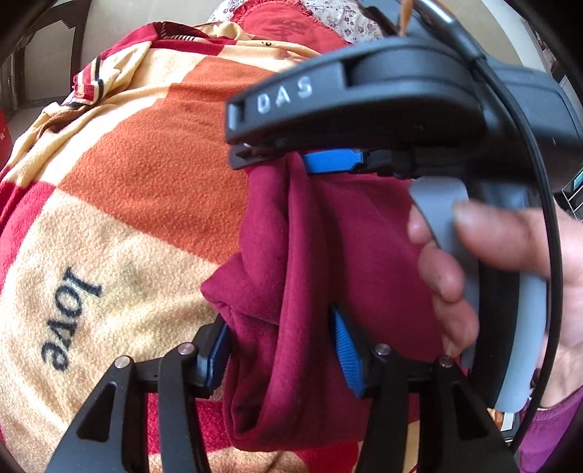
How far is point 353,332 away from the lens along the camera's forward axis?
0.087 m

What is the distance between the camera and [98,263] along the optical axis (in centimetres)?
8.6

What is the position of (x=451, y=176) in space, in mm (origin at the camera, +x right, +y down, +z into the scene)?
(63, -27, 62)

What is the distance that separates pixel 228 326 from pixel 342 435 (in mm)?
92

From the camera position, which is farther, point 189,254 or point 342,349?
point 189,254

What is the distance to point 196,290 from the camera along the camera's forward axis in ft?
0.366

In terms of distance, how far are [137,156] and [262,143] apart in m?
0.092

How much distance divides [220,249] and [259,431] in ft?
0.327

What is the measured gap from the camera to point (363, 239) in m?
0.144

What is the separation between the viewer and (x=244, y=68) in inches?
7.60

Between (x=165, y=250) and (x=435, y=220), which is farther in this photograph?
(x=165, y=250)

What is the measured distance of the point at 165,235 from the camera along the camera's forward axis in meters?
0.112

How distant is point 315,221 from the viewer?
0.394ft

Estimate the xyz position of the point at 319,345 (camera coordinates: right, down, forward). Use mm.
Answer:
(19, 49, 105)

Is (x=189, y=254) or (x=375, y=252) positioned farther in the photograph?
(x=375, y=252)

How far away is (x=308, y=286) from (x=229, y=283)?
36mm

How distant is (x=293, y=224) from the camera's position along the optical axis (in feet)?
0.363

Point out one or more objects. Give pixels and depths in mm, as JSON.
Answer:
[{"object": "maroon garment", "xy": [310, 255], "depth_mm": 106}]
